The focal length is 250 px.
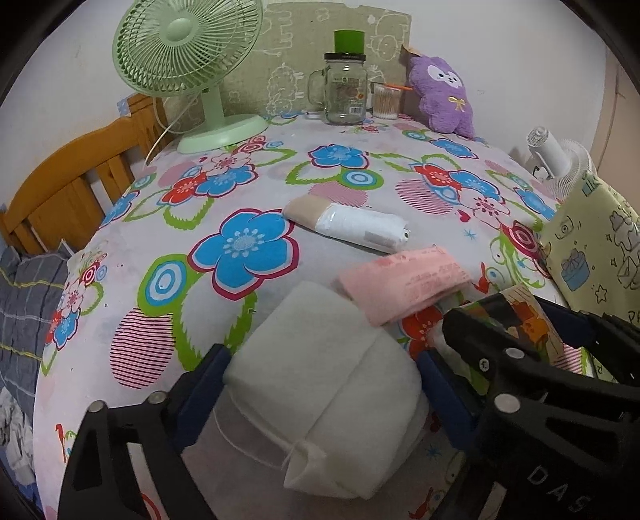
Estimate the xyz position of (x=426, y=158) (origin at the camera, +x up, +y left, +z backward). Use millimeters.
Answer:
(165, -141, -286)

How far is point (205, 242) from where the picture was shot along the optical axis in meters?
0.179

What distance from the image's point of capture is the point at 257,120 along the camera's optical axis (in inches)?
14.41

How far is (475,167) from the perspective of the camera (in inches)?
11.13

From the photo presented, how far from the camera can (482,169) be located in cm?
28.4

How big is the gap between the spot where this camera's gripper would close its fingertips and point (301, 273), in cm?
4.9

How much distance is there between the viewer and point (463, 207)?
0.210 metres

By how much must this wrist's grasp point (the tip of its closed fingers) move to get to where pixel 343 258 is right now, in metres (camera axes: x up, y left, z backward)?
(0.049, -0.014, -0.035)

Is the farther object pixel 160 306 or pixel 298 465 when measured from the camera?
pixel 160 306

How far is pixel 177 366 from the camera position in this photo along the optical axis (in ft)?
0.379

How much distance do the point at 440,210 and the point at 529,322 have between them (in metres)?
0.138

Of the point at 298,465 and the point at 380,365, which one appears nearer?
the point at 298,465

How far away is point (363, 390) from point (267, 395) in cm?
3.8

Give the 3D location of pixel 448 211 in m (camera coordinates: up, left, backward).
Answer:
(0.063, -0.118, -0.203)

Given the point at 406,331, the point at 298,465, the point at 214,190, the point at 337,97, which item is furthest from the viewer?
the point at 337,97

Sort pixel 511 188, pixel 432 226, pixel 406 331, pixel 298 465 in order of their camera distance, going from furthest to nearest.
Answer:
pixel 511 188 > pixel 432 226 > pixel 406 331 > pixel 298 465

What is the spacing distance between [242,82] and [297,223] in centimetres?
44.9

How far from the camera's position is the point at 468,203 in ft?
0.707

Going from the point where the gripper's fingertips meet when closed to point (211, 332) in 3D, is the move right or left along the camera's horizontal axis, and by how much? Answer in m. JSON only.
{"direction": "left", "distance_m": 0.064}

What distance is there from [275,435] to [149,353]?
9.7 cm

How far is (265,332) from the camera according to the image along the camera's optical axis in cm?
10.8

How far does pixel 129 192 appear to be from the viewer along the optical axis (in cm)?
26.0

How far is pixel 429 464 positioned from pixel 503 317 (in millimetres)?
83

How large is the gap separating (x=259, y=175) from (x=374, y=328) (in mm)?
214

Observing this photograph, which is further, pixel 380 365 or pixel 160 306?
pixel 160 306

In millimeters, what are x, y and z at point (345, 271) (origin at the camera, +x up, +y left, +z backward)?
(5, -14, -153)

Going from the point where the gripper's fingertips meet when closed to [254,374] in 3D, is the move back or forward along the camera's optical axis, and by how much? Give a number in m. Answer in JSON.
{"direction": "back", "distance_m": 0.038}
